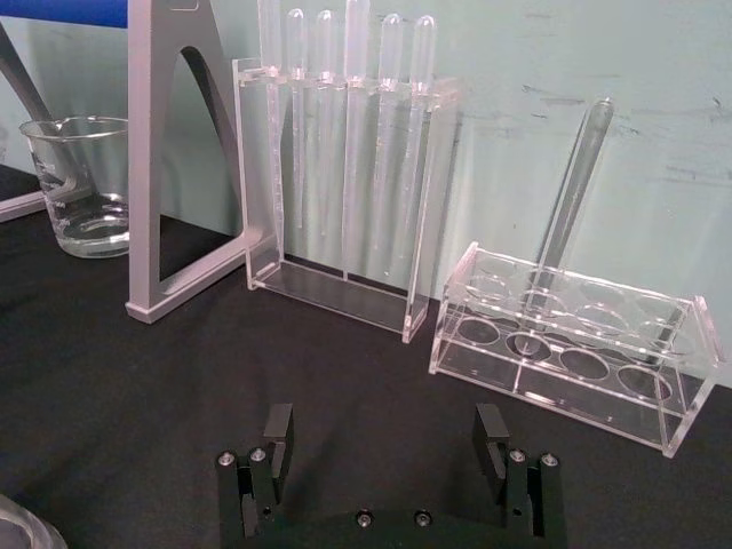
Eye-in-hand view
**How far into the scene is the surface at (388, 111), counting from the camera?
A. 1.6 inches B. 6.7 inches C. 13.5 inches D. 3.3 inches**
C

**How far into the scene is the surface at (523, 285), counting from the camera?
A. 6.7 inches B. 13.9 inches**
B

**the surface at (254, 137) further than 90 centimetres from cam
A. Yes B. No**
B

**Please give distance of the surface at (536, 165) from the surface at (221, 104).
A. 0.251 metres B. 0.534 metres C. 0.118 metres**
A

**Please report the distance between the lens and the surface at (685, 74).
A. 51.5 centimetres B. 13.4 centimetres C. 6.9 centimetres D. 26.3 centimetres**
D

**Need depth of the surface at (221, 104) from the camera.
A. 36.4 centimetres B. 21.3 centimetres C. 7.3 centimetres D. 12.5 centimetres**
A

